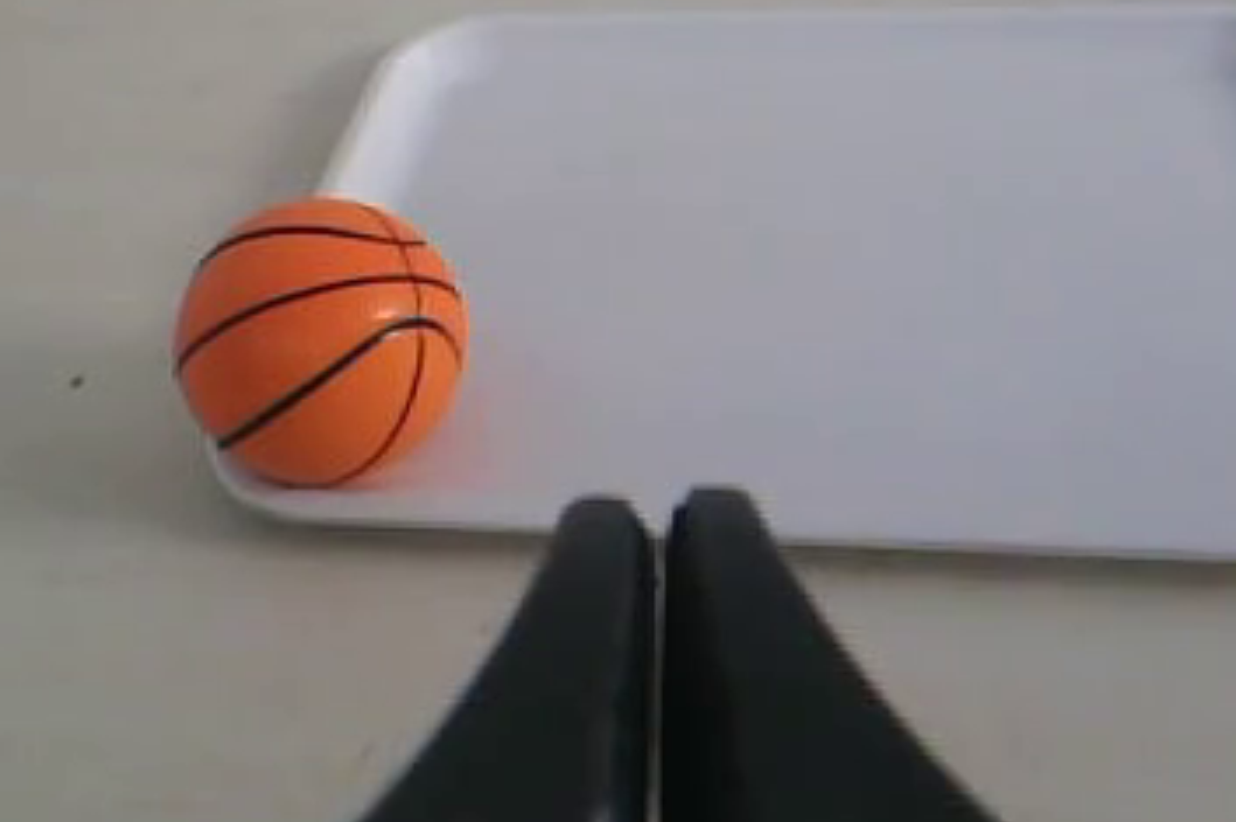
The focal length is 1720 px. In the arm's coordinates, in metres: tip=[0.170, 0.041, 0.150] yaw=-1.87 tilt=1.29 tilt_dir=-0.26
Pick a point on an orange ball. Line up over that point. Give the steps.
Orange ball: pixel (320, 341)
Where the gripper would land: below the picture
Offset right in the picture ≈ -0.079 m
Offset up in the picture ≈ 0.172 m
Picture right, in the arm's axes = (cos(yaw), sin(yaw)) = (cos(-1.87), sin(-1.87)) = (-0.295, -0.956)
Picture up, in the arm's axes = (-sin(yaw), cos(yaw)) = (0.956, -0.295)
Move = offset right * picture right + offset up * picture up = -0.079 * (-0.295, -0.956) + 0.172 * (0.956, -0.295) = (0.188, 0.025) m
Target = tip + move = (0.170, 0.041) + (0.188, 0.025) = (0.358, 0.066) m
Length of the move = sqrt(0.188^2 + 0.025^2) = 0.190 m
Already lined up (within 0.02 m)? 0.190 >= 0.02, so no
